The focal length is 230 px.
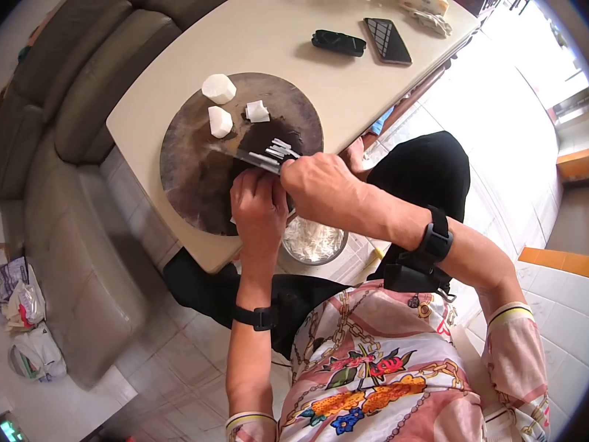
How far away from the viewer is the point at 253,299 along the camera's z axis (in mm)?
311

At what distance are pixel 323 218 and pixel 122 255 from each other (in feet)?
3.109

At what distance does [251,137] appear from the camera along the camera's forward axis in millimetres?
363

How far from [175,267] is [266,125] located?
1.094ft

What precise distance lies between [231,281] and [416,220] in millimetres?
342

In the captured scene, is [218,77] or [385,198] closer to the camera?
[385,198]

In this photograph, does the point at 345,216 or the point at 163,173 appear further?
the point at 163,173

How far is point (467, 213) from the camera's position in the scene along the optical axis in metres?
0.772

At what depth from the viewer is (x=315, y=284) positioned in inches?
18.70

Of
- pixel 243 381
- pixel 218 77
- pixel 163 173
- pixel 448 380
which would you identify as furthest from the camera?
pixel 163 173

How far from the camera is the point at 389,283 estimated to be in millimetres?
228

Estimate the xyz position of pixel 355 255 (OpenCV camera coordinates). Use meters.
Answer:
(0.238, 0.130, 0.852)

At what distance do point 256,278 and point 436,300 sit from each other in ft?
1.032

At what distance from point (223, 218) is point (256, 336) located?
196 millimetres

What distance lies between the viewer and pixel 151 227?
1002 millimetres

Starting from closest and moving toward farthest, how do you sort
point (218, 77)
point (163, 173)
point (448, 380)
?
point (448, 380) → point (218, 77) → point (163, 173)

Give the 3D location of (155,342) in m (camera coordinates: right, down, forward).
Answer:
(-0.780, 0.682, 0.965)

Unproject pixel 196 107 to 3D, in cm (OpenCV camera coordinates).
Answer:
(-18.6, -22.6, 37.5)

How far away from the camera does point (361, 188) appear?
22.4cm

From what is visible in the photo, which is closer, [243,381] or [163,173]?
[243,381]

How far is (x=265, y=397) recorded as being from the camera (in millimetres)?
267

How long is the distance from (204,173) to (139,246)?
2.647 ft

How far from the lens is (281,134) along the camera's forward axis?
0.355 meters
